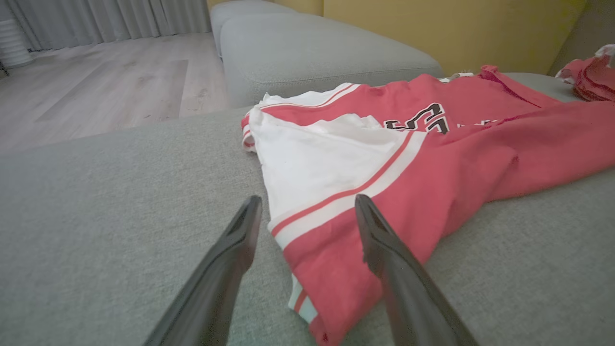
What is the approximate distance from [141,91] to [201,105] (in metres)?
0.468

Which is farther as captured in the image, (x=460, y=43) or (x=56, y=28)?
(x=56, y=28)

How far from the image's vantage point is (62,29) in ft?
7.427

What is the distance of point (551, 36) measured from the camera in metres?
0.552

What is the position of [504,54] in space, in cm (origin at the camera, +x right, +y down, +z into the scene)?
(48.9, -32.1, 55.4)

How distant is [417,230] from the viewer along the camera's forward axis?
12.6cm

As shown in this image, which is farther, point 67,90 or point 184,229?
point 67,90

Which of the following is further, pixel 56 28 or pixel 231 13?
pixel 56 28

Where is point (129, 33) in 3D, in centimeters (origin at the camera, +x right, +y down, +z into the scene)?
(-198.7, -168.9, 251.1)

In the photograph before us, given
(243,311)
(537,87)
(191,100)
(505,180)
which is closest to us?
(243,311)

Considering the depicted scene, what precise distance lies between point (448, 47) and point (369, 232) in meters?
0.775

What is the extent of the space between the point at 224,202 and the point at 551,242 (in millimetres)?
213

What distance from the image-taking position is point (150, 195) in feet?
0.556

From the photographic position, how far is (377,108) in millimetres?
259

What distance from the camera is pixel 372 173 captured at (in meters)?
0.155

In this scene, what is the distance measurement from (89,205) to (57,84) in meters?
2.104

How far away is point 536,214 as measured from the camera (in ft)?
0.501

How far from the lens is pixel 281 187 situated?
0.499 feet

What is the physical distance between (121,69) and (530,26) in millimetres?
2255

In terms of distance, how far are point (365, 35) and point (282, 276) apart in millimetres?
846

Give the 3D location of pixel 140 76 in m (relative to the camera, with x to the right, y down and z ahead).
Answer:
(-1.123, -0.721, 1.530)

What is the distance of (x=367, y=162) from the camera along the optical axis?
16.3cm

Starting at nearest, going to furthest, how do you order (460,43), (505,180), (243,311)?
(243,311)
(505,180)
(460,43)
